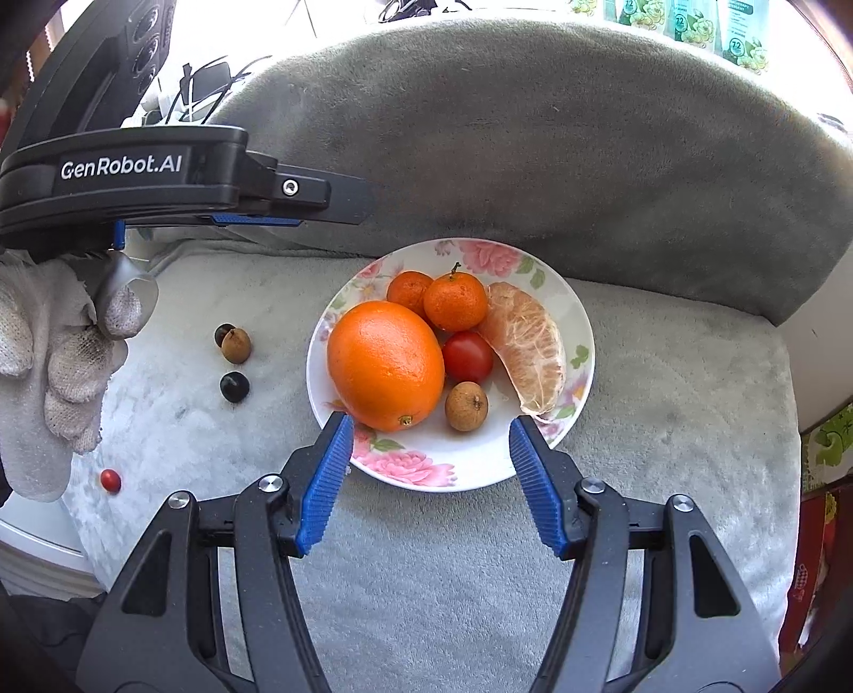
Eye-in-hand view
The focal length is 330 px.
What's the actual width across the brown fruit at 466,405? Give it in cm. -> approx. 2.4cm
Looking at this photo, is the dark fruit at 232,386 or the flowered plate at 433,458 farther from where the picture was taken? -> the dark fruit
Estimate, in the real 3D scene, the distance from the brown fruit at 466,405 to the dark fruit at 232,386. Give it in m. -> approx. 0.178m
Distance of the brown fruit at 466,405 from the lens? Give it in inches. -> approx. 6.9in
